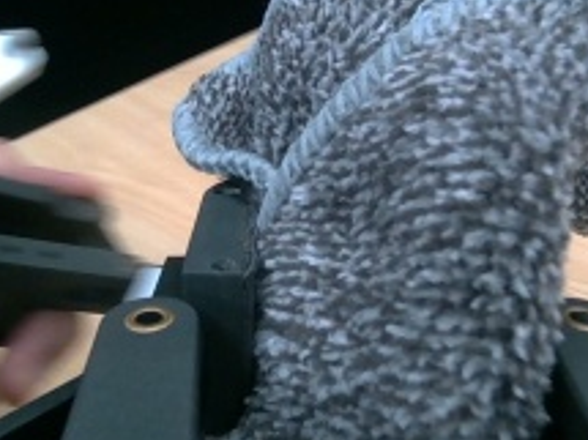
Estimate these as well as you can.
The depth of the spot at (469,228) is 2.6 in.
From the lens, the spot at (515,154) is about 2.6 in away.
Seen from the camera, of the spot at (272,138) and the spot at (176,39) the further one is the spot at (176,39).
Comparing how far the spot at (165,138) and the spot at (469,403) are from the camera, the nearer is the spot at (469,403).
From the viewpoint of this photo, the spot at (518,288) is 2.5 in away.
